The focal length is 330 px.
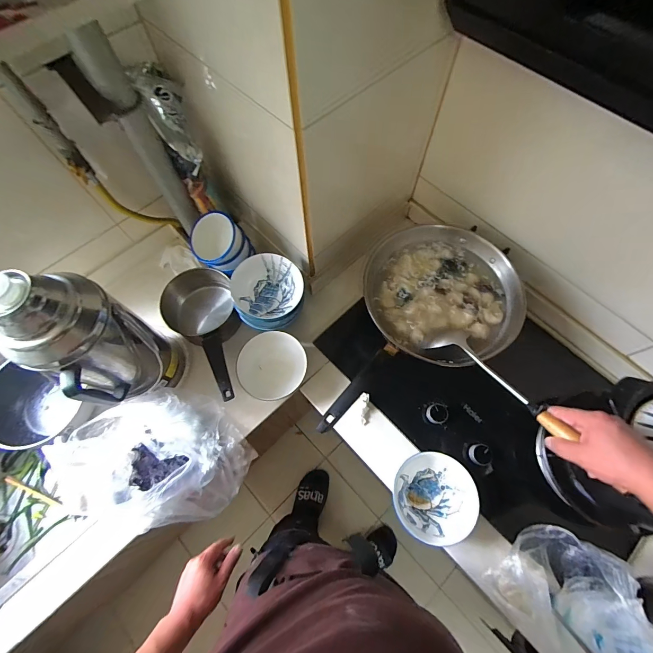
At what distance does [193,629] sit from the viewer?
517 millimetres

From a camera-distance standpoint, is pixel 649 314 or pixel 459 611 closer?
pixel 649 314

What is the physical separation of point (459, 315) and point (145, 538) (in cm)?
140.4

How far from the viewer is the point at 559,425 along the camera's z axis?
46.3 cm

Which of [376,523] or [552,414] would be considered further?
[376,523]

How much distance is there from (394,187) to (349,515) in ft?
4.213

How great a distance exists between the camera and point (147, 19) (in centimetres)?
54.8

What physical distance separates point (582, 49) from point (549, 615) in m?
0.790

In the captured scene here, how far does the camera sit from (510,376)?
1.036 m

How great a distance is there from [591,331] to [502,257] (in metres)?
0.287

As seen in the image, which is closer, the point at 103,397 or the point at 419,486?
the point at 103,397

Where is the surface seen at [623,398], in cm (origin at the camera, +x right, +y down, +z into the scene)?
(45.4, 11.1, 50.6)

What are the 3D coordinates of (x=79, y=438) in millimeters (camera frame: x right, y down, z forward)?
(-476, 216, 638)

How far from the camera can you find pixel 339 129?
0.600m

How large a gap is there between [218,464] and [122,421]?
23.5 centimetres

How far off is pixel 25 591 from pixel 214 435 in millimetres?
494

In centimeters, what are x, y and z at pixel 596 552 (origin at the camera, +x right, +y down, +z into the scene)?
(45.3, 37.8, 55.5)

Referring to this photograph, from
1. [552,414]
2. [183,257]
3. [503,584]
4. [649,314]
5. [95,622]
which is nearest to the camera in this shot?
[552,414]

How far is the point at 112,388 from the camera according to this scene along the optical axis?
0.645 m

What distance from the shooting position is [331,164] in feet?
2.118

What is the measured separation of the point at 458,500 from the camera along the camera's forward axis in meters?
0.640

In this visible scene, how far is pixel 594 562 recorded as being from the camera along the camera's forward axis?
1.816 ft

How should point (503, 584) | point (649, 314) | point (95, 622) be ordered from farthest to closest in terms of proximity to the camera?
1. point (95, 622)
2. point (649, 314)
3. point (503, 584)
